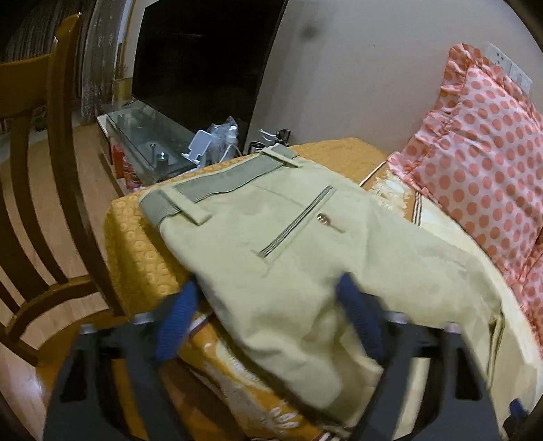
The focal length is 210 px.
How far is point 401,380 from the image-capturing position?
4.0cm

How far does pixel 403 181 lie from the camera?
1.229 feet

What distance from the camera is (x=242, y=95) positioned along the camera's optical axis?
1.836 ft

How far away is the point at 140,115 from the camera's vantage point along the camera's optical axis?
1.152m

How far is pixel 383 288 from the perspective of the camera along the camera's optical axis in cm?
12.2

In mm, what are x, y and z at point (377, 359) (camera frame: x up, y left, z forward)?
(-52, -40, 59)

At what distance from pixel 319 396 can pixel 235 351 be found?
50 millimetres

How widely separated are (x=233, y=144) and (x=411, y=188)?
0.492 metres

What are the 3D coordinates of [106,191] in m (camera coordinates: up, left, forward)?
(0.195, 1.085, 1.078)

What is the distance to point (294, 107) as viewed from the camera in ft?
2.156

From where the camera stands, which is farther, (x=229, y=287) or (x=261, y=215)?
(x=261, y=215)

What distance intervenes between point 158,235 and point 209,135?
51.2 centimetres

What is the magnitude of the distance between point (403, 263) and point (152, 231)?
0.196m

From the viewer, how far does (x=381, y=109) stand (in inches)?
19.02

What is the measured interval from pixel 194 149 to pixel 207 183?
499 mm

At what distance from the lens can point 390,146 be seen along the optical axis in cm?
51.1

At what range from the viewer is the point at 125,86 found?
3.965 feet

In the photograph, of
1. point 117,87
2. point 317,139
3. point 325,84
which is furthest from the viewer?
point 117,87

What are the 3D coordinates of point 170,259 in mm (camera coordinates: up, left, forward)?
(-25, 67, 128)

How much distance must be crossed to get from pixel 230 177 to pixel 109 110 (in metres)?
1.702

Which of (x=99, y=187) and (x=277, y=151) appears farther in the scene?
(x=99, y=187)

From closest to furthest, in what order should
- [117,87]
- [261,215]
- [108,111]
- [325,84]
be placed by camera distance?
[261,215]
[325,84]
[108,111]
[117,87]

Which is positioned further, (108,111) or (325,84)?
(108,111)
